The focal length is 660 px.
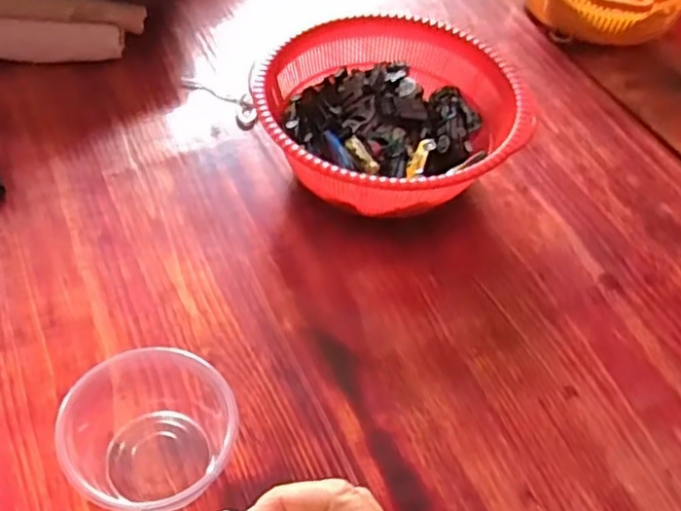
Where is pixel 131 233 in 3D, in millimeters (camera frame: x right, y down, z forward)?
(-191, -20, 594)

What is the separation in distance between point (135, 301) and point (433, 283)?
256 millimetres

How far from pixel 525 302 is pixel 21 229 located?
0.453 meters

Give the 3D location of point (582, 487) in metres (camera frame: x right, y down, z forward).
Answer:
(0.173, 0.168, 0.480)

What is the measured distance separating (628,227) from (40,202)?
1.820 ft

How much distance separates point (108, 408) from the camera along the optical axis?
478 mm

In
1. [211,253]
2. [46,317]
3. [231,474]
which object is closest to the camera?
[231,474]

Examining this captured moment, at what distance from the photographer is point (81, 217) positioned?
1.973 feet

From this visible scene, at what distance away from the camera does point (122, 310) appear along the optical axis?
0.539m

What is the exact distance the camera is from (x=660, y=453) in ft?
1.656

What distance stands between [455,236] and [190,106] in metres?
0.314

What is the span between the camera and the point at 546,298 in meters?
0.590

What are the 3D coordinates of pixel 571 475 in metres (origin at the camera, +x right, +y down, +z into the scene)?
(0.167, 0.161, 0.485)

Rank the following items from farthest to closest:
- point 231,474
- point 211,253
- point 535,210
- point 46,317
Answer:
point 535,210
point 211,253
point 46,317
point 231,474

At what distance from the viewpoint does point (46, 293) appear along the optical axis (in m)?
0.541

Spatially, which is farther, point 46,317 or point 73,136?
point 73,136

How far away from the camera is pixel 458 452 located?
1.599 ft

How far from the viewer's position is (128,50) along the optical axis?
2.539ft

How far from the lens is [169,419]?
478 millimetres

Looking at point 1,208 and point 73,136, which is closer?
point 1,208

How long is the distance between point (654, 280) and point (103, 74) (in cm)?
59.6

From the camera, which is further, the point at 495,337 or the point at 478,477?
the point at 495,337

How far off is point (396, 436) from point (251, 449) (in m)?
0.109
